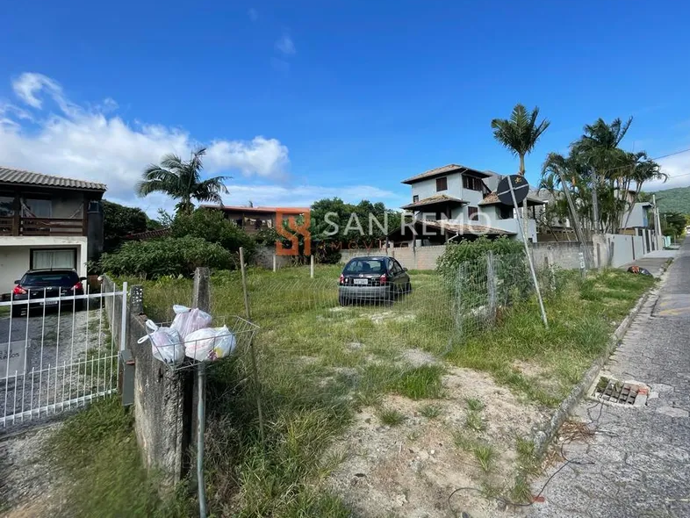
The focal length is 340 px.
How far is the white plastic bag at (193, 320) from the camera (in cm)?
217.6
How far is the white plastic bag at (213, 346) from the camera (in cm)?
195.6
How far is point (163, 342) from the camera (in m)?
1.938
